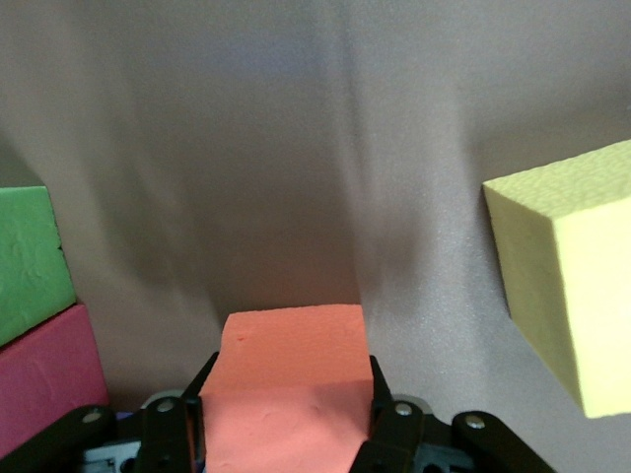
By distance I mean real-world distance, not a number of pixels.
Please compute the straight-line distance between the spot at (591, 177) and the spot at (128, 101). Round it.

~0.17 m

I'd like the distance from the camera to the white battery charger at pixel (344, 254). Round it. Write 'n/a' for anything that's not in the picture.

n/a

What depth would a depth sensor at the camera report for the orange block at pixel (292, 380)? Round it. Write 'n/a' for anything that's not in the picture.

Around 0.12 m.

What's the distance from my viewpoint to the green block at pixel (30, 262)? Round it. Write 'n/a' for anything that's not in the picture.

It's 0.16 m away.

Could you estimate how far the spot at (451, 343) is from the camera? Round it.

0.17 m, roughly.

